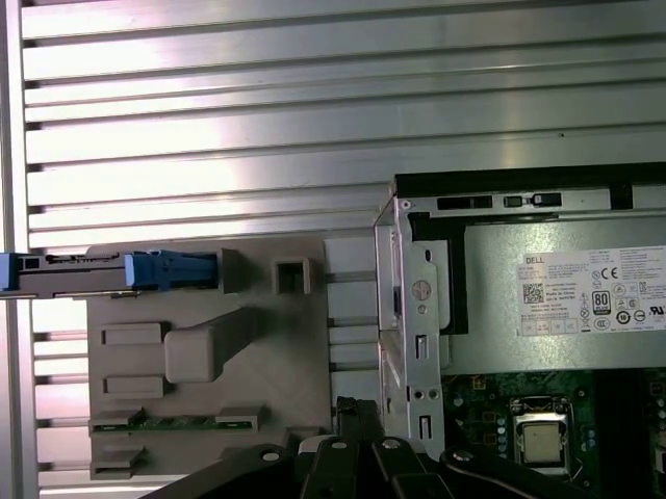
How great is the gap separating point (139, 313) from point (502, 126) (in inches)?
14.42

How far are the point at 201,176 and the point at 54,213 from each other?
0.145m

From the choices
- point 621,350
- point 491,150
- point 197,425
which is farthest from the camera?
point 491,150

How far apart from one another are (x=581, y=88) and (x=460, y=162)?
0.420 feet

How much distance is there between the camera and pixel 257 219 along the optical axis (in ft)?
1.228

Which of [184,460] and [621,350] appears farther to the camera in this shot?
[184,460]

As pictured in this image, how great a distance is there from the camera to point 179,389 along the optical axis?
0.365 meters

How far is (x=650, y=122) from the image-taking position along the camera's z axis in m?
0.364

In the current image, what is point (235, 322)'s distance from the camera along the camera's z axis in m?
0.303

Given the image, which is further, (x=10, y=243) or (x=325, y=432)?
(x=10, y=243)

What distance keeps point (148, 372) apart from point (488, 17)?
445mm

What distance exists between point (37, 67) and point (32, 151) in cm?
8.1

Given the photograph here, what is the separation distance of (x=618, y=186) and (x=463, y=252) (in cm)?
8.2

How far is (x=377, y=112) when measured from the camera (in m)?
0.373

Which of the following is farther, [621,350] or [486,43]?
[486,43]

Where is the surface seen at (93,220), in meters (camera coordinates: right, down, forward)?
(-0.224, -0.032, 0.381)

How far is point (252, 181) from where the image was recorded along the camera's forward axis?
0.376 meters

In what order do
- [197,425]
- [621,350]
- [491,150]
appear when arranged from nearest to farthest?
1. [621,350]
2. [197,425]
3. [491,150]

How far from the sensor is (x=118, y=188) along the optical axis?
0.381 meters

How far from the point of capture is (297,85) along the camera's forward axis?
1.236ft

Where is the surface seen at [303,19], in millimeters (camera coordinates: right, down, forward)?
(-28, -218, 378)

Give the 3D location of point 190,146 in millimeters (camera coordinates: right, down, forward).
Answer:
(-132, -101, 379)

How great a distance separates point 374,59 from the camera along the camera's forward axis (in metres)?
0.375
